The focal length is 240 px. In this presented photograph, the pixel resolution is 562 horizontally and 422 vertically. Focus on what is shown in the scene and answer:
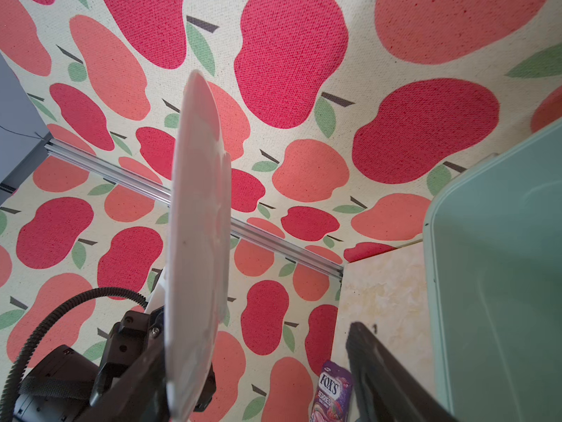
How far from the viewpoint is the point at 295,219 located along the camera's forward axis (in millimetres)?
638

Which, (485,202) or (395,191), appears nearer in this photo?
(485,202)

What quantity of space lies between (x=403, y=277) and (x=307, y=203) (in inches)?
9.73

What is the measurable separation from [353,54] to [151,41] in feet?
0.96

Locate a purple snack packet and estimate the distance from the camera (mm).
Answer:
(330,392), 555 mm

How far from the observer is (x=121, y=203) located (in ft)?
2.17

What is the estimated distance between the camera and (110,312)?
56.8 centimetres

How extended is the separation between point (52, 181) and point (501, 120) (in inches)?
37.79

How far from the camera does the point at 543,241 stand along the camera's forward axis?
0.796 feet

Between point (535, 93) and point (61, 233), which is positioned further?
point (61, 233)

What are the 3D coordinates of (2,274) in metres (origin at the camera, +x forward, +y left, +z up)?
(0.518, 0.659, -0.140)

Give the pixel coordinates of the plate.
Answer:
(196, 237)

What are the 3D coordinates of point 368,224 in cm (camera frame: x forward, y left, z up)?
(54.9, -19.4, -2.7)

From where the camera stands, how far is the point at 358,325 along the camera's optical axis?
0.10 m

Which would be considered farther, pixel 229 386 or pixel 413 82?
pixel 229 386

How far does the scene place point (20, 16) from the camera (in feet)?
1.19

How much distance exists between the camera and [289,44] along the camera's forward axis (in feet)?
0.94

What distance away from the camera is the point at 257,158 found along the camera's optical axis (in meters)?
0.48

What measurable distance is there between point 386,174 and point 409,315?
0.26 meters
